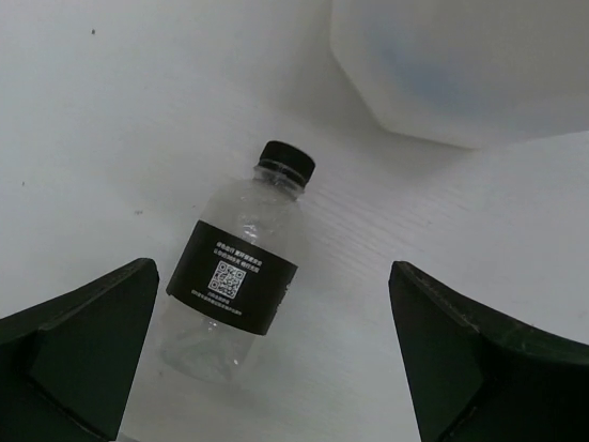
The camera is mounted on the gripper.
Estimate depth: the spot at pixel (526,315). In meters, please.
0.282 m
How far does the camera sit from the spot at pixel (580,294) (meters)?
0.285 m
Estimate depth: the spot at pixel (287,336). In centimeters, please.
27.2 cm
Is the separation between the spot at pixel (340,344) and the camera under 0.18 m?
no
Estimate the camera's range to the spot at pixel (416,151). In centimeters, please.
27.8 cm
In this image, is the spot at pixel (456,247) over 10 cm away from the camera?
yes
